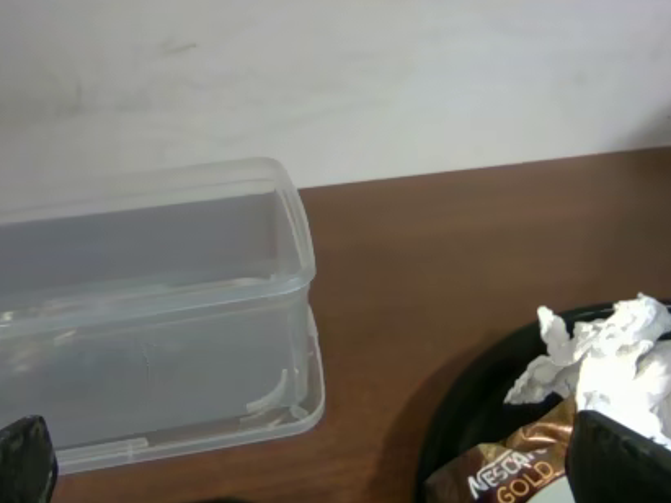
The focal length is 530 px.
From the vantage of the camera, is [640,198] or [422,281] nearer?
[422,281]

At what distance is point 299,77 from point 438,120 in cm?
17.0

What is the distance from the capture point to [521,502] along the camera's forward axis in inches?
9.44

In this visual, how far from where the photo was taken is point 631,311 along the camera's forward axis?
1.026 feet

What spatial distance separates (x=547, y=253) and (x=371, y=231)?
0.541ft

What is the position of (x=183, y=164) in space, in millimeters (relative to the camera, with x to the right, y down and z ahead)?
(-170, -97, 587)

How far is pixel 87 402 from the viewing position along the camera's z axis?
288mm

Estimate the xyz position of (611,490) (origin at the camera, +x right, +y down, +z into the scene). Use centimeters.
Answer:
(4.3, 3.7, 8.4)

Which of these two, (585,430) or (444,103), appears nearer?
(585,430)

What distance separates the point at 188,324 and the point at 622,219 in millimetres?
449

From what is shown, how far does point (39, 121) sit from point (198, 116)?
16.1cm

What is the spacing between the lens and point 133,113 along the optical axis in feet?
1.80

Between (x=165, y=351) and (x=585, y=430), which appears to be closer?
(x=585, y=430)

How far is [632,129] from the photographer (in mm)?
674

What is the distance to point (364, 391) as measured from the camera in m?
0.34

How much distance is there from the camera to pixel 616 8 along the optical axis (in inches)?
23.47

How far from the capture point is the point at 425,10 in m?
0.56
